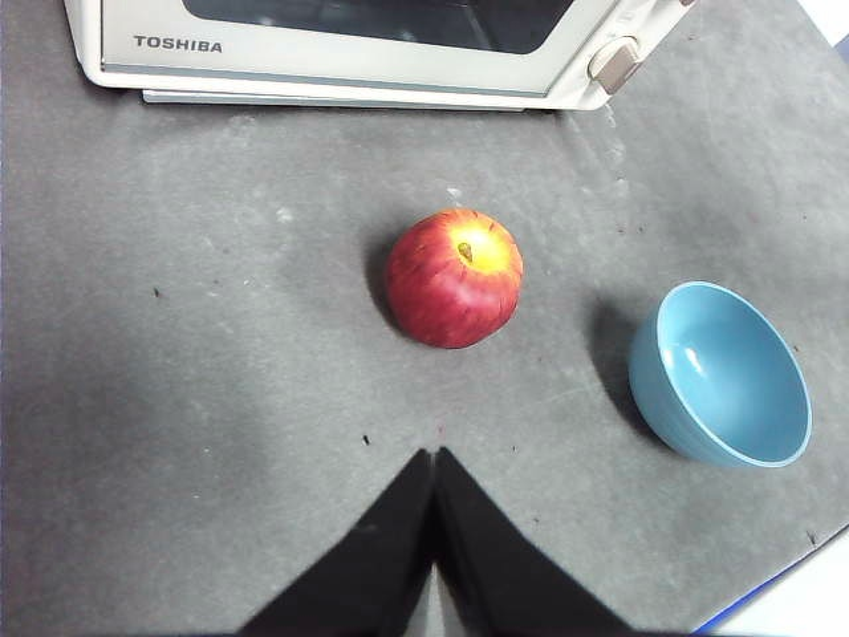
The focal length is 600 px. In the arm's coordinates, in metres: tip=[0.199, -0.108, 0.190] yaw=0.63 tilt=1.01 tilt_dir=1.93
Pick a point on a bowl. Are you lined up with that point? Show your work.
Bowl: at (720, 373)
Where the gripper would land if lowered vertically: (277, 605)
Error right in the image ≈ 0.284 m
Error up in the image ≈ 0.160 m
Image right, in the arm's axes = (cos(yaw), sin(yaw)) = (cos(0.63), sin(0.63)) = (0.808, 0.589)
Image up, in the arm's axes = (-sin(yaw), cos(yaw)) = (-0.589, 0.808)
Move = error right · image right + error up · image up = 0.284 · (0.808, 0.589) + 0.160 · (-0.589, 0.808) = (0.135, 0.297) m
Target = tip + move = (0.199, -0.108) + (0.135, 0.297) = (0.334, 0.189) m
Length of the move = √(0.135² + 0.297²) = 0.326 m
Lined up (within 0.02 m)? 0.326 ≥ 0.02, so no
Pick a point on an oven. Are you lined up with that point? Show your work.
Oven: at (360, 59)
Where the gripper would land if lowered vertically: (277, 605)
Error right in the image ≈ -0.005 m (as if seen from straight overhead; perspective puts the point's pixel right of the landing spot)
Error up in the image ≈ 0.280 m
Image right, in the arm's axes = (cos(yaw), sin(yaw)) = (cos(0.63), sin(0.63)) = (0.808, 0.589)
Image up, in the arm's axes = (-sin(yaw), cos(yaw)) = (-0.589, 0.808)
Move = error right · image right + error up · image up = -0.005 · (0.808, 0.589) + 0.280 · (-0.589, 0.808) = (-0.169, 0.223) m
Target = tip + move = (0.199, -0.108) + (-0.169, 0.223) = (0.030, 0.115) m
Length of the move = √((-0.169)² + 0.223²) = 0.280 m
Lined up (within 0.02 m)? 0.280 ≥ 0.02, so no
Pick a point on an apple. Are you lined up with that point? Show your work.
Apple: at (455, 279)
Where the gripper would land if lowered vertically: (277, 605)
Error right in the image ≈ 0.055 m
Error up in the image ≈ 0.140 m
Image right, in the arm's axes = (cos(yaw), sin(yaw)) = (cos(0.63), sin(0.63)) = (0.808, 0.589)
Image up, in the arm's axes = (-sin(yaw), cos(yaw)) = (-0.589, 0.808)
Move = error right · image right + error up · image up = 0.055 · (0.808, 0.589) + 0.140 · (-0.589, 0.808) = (-0.038, 0.146) m
Target = tip + move = (0.199, -0.108) + (-0.038, 0.146) = (0.161, 0.038) m
Length of the move = √((-0.038)² + 0.146²) = 0.151 m
Lined up (within 0.02 m)? 0.151 ≥ 0.02, so no
